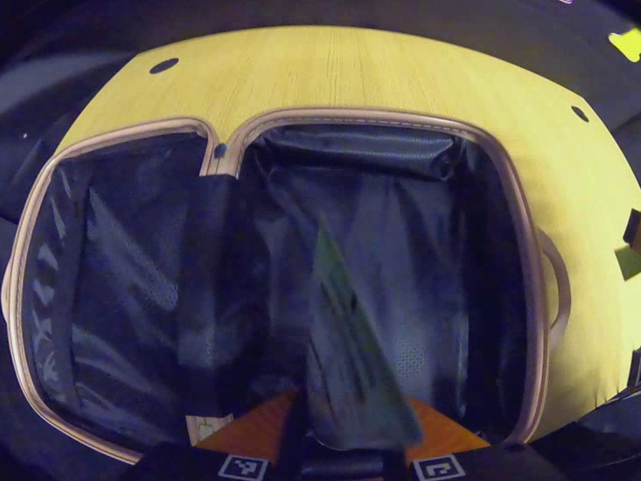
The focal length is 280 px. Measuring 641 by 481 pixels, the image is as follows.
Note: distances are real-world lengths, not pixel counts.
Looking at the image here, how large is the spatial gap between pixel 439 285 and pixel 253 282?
0.153m

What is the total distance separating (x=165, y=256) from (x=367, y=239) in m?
0.162

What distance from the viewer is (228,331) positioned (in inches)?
6.26

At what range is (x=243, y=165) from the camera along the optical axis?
0.197 m

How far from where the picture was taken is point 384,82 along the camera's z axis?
1.067ft

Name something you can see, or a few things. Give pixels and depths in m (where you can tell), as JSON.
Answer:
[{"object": "flat sachet", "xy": [353, 355]}, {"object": "open suitcase", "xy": [536, 294], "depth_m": 0.147}, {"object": "counter", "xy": [344, 68], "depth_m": 0.334}]

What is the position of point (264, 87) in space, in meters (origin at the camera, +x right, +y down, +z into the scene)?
(-0.079, -0.235, 0.319)

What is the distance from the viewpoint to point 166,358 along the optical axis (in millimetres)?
158

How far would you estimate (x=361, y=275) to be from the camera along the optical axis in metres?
0.223

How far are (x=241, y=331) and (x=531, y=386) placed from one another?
208mm

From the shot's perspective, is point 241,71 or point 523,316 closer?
point 523,316

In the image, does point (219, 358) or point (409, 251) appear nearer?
point (219, 358)

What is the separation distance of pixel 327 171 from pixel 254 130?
0.078 meters

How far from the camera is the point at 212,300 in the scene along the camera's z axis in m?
0.153

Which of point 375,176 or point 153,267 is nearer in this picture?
point 153,267

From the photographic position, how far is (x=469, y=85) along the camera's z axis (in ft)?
1.100

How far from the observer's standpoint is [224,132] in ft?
0.962

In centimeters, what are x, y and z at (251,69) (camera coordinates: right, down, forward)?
(-10.8, -29.1, 33.4)
